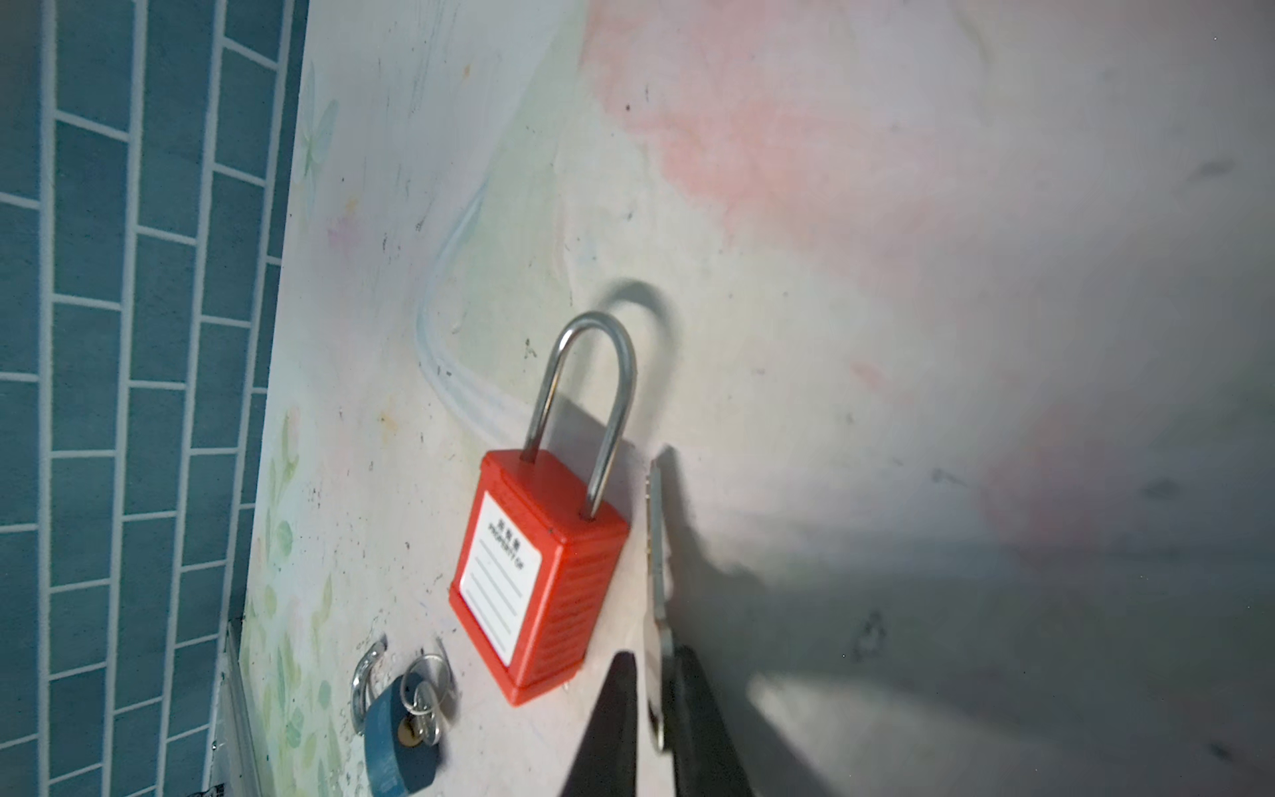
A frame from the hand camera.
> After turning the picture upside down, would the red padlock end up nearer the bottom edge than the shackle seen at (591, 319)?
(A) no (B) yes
A
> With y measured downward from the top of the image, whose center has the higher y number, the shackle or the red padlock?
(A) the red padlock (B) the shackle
A
